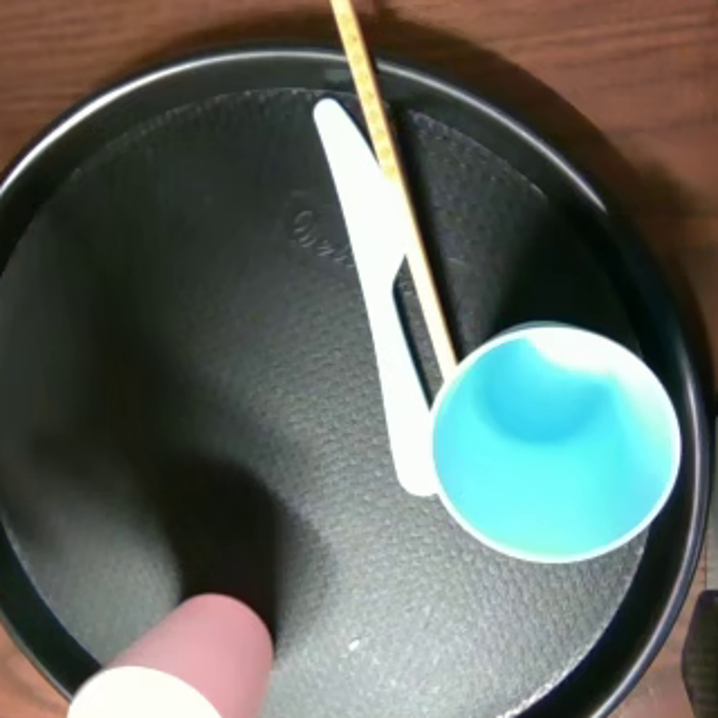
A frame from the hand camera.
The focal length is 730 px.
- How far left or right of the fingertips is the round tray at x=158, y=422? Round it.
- 8 cm left
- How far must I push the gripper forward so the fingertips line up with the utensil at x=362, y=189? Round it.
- 23 cm
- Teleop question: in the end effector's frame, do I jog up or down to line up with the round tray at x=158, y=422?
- down
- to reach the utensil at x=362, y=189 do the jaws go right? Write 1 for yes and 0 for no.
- 1
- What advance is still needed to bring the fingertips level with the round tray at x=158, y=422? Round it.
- 25 cm
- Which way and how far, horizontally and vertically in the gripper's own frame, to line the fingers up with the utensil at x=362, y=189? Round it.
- 2 cm right / 2 cm up
